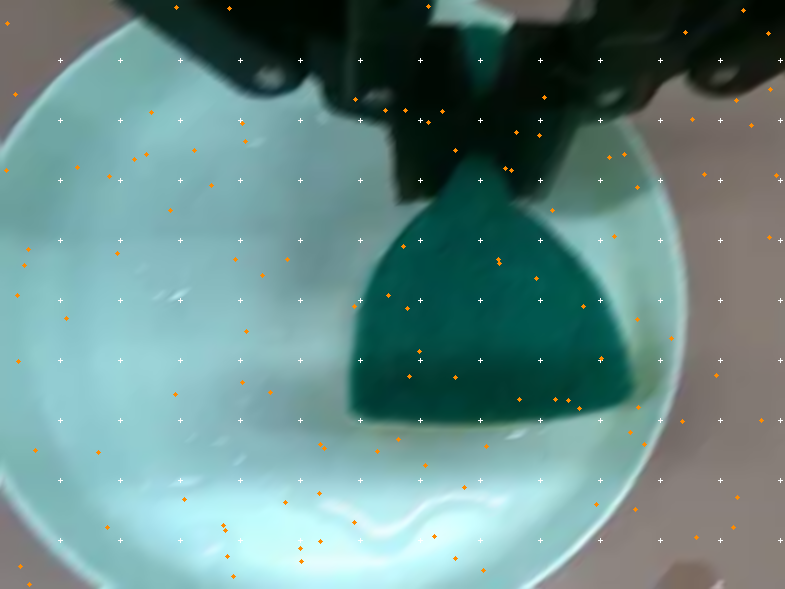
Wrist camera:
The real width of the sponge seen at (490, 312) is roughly 50mm.
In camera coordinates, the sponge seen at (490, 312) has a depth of 131mm.
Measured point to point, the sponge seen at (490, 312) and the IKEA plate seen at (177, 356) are 89mm apart.
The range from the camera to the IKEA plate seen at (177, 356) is 168mm.
